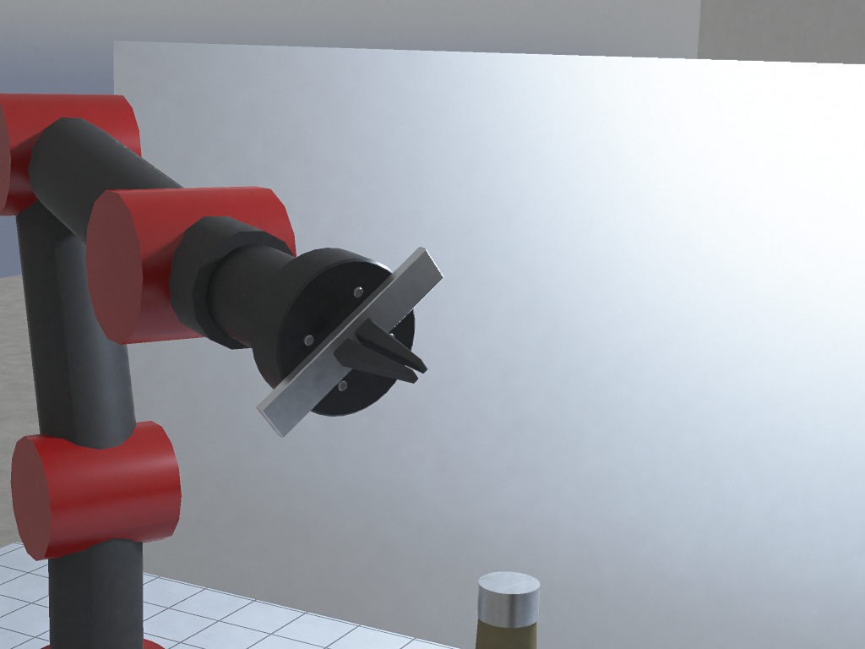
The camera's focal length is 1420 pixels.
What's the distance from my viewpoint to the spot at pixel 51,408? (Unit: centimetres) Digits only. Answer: 99.4
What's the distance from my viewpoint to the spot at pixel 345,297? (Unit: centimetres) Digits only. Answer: 68.8
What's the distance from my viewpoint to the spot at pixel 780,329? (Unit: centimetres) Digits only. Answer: 118.0
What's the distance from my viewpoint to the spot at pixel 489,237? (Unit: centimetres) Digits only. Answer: 129.1
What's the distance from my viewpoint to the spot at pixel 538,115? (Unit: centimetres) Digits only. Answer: 125.1
